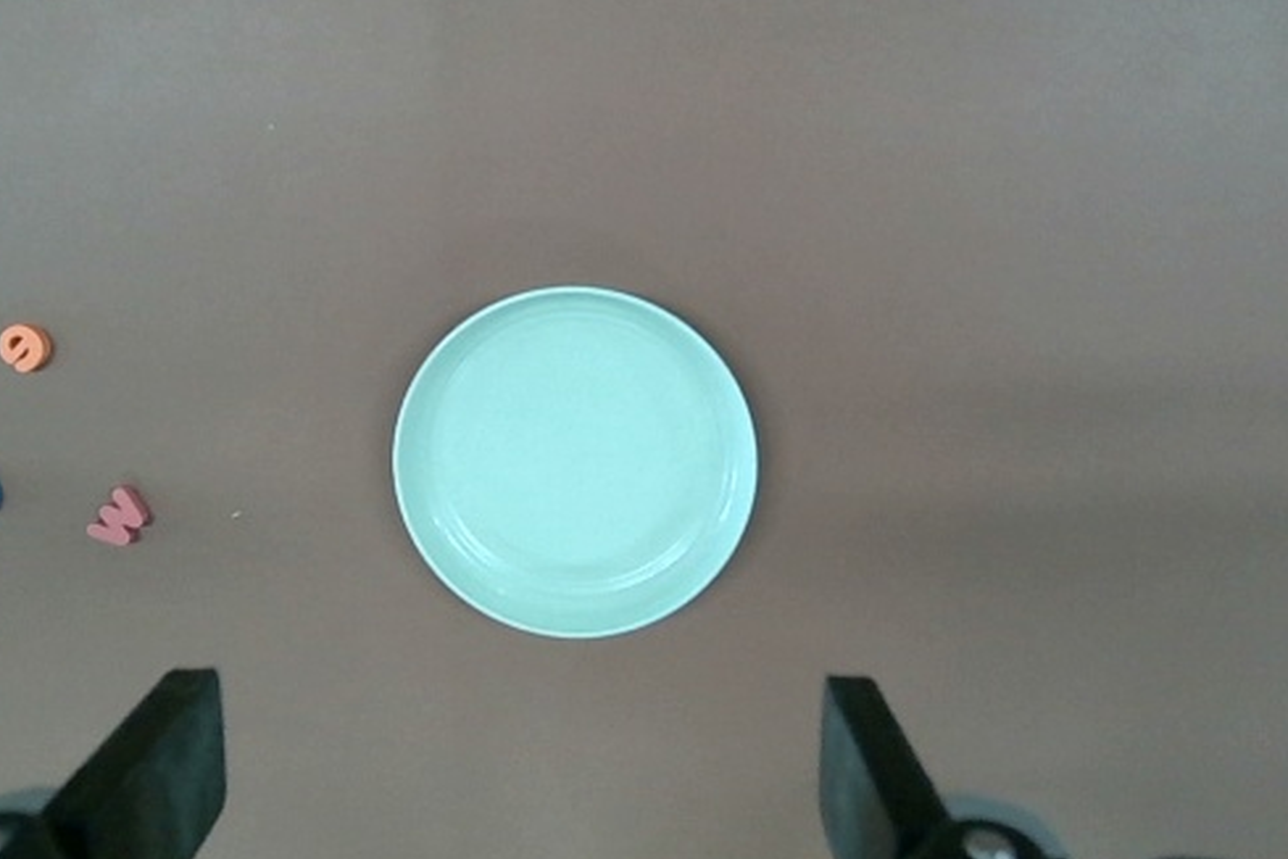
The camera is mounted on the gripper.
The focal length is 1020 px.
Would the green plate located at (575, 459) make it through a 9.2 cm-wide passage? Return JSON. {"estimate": false}
